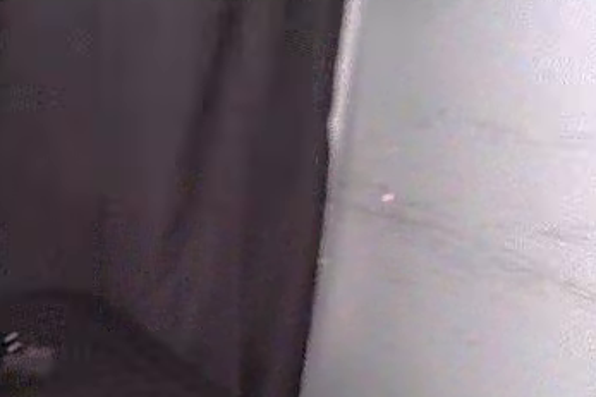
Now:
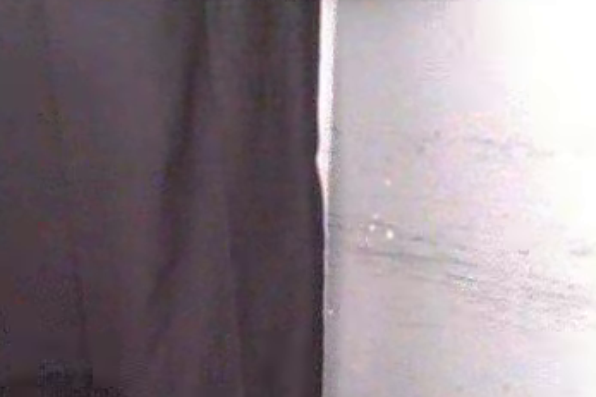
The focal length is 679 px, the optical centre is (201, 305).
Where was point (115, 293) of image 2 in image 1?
[135, 222]
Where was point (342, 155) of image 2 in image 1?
[353, 121]
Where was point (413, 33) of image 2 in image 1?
[433, 15]
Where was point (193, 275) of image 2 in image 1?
[206, 214]
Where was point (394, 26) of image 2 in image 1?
[417, 6]
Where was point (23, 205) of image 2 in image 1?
[61, 134]
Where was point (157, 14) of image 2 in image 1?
out of view
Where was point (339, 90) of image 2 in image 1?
[359, 58]
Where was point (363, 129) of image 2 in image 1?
[376, 98]
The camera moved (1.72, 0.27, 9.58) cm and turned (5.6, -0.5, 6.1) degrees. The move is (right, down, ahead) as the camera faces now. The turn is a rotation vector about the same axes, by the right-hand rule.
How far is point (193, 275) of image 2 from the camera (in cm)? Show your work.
Same point in image 1: (206, 214)
Lens distortion: small
Without the rotation = (206, 214) rotated by (-5.6, 0.5, -6.1) degrees = (206, 280)
Shift in x = 206 - 193 = 13 px
Pixels from centre = 206 - 201 = 5 px
Depth = (focal length × move right - pixels from centre × move ahead) / shift = (679 × 1.72 - 5 × 9.58) / 13 = (1167.88 - 47.9) / 13 = 1119.98 / 13 = 86.2 cm
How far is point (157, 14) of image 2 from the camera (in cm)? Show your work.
Same point in image 1: out of view, so can't triangulate
Estimated depth ≈ 77.4 cm
